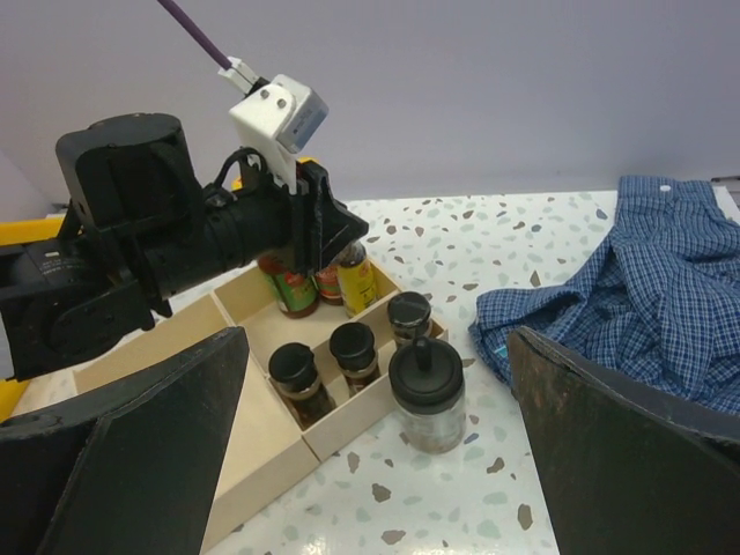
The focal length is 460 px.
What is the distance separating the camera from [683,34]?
0.510 m

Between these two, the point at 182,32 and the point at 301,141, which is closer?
the point at 301,141

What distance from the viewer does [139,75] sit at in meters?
0.636

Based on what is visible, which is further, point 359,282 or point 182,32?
point 182,32

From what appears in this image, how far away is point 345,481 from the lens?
43.4cm

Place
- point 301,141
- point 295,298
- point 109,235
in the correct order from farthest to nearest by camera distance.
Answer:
point 295,298, point 301,141, point 109,235

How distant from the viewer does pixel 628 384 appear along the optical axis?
0.096 metres

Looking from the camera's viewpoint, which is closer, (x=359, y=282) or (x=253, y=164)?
(x=253, y=164)

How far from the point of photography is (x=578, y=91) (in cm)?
57.7

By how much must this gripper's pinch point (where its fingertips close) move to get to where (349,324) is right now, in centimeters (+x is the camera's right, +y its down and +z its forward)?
(-2.6, 1.9, 27.0)

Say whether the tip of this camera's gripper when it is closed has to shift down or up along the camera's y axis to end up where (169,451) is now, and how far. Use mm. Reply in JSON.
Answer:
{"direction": "down", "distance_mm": 18}

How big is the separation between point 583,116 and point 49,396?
77.1 centimetres

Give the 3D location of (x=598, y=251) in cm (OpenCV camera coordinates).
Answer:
(24.3, -3.7, 50.3)

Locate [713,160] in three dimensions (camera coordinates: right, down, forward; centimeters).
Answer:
(46.3, -17.2, 62.1)

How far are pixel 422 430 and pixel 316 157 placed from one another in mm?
470

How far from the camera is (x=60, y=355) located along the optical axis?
0.871 feet

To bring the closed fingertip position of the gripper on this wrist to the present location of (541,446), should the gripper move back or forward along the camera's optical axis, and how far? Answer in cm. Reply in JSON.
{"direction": "back", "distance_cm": 2.9}

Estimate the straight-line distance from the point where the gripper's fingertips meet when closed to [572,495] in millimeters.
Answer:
72

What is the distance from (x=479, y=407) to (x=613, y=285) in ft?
0.666

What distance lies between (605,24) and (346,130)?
0.349m

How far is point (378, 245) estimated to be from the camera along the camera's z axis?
0.638 meters

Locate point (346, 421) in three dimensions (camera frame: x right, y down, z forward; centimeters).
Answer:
(-3.1, 12.8, 42.4)

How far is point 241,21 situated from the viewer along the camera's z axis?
1.846ft

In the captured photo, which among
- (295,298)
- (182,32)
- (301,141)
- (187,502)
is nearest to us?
(187,502)

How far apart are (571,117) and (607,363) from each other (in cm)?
34.8

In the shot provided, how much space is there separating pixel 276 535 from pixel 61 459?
1.326 feet

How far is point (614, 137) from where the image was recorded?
0.616 meters
